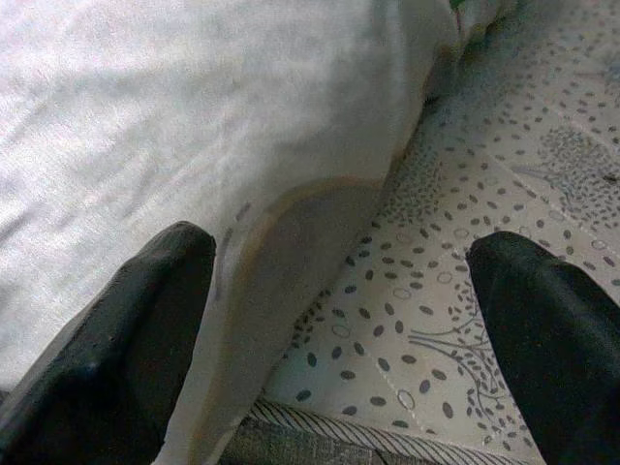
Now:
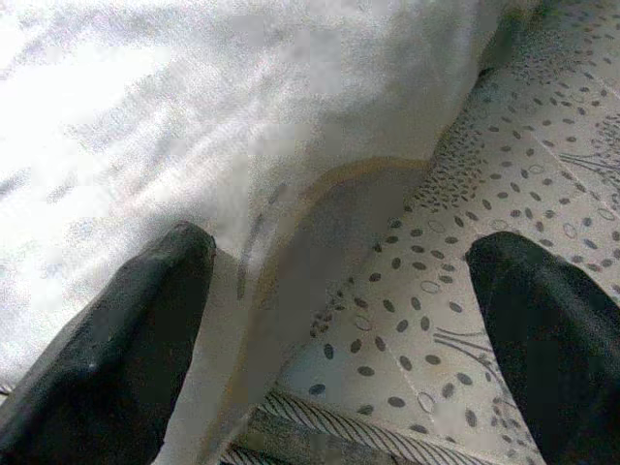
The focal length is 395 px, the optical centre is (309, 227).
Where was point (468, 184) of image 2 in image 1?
[430, 199]
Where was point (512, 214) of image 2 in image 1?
[473, 222]
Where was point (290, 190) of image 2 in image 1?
[254, 208]
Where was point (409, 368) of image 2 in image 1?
[387, 369]
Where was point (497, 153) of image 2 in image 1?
[454, 169]
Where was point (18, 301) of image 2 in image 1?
[33, 313]
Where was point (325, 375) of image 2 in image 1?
[309, 381]
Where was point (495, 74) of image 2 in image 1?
[447, 101]
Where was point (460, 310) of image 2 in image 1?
[431, 312]
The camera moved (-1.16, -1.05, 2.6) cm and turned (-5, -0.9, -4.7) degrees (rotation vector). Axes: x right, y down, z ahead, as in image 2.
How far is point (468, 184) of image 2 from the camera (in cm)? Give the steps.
Match in image 1: (430, 199)
Lens distortion: small
With the camera's turn undone = (430, 199) rotated by (5, 0.9, 4.7) degrees = (441, 174)
Parallax in x = 441 - 468 = -27 px
Pixels from centre = 441 - 309 = 132 px
Depth = (focal length × move right - pixels from centre × move ahead) / parallax = (395 × (-1.16) - 132 × 2.6) / (-27) = (-458.2 - 343.2) / (-27) = -801.4 / (-27) = 29.7 cm
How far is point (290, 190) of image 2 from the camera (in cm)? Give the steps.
Match in image 1: (254, 208)
Lens distortion: small
With the camera's turn undone = (254, 208) rotated by (5, 0.9, 4.7) degrees = (263, 169)
Parallax in x = 263 - 290 = -27 px
Pixels from centre = 263 - 309 = -46 px
Depth = (focal length × move right - pixels from centre × move ahead) / parallax = (395 × (-1.16) - (-46) × 2.6) / (-27) = (-458.2 - (-119.6)) / (-27) = -338.6 / (-27) = 12.5 cm
